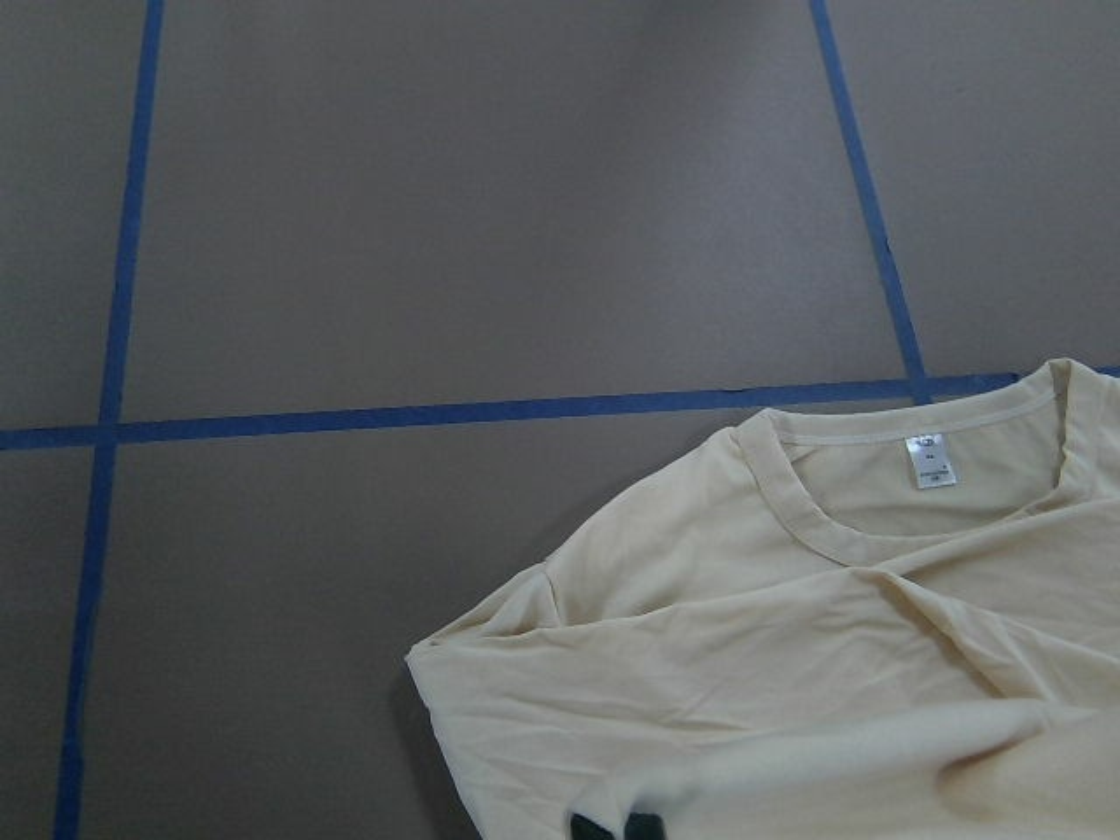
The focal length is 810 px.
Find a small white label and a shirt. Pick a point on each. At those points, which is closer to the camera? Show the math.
Small white label: pixel (928, 447), depth ≈ 39.9 cm
Shirt: pixel (791, 639), depth ≈ 35.7 cm
Compare the depths: 35.7 < 39.9
Answer: shirt
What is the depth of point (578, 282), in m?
0.424
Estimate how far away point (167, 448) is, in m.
0.385
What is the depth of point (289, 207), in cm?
43.4
